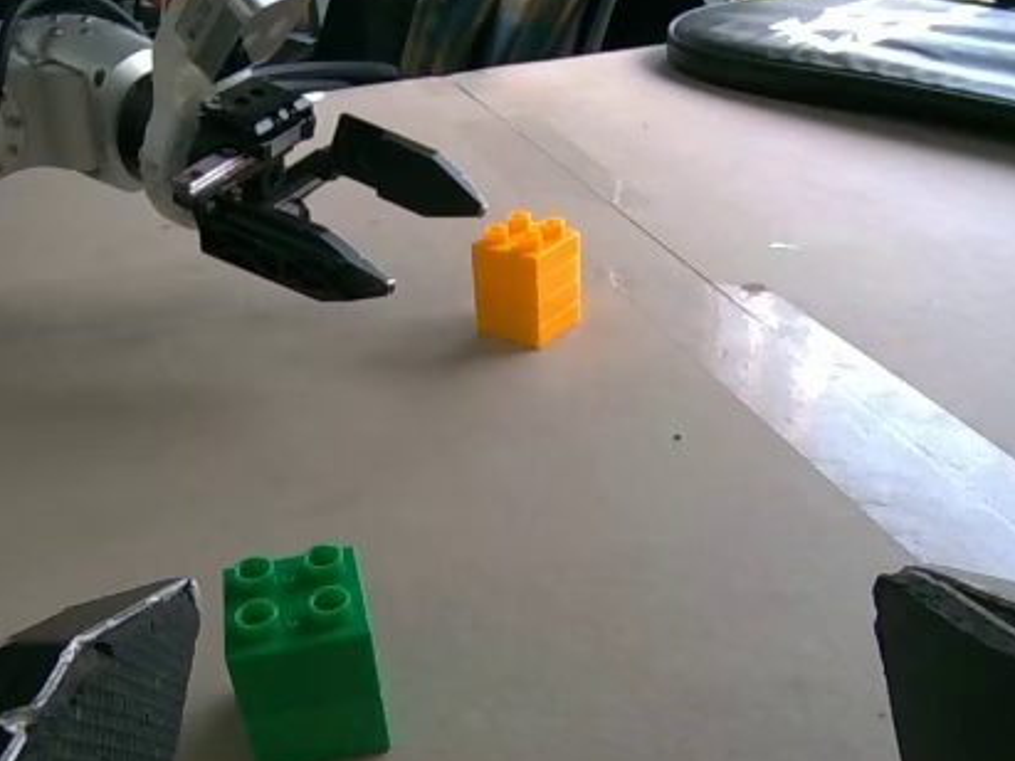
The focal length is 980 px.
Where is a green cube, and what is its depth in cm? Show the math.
Position in the image: (300, 633)
Edges: (230, 671), (371, 644)
Apparent size = sqrt((371 - 230)^2 + (671 - 644)^2) = 144 px
True size ≈ 3.0 cm
Depth = focal length * true size / apparent size = 980 * 3.0 / 144 = 20.4 cm
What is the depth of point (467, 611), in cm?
25.6
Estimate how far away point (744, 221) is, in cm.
45.4
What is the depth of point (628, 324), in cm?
37.8
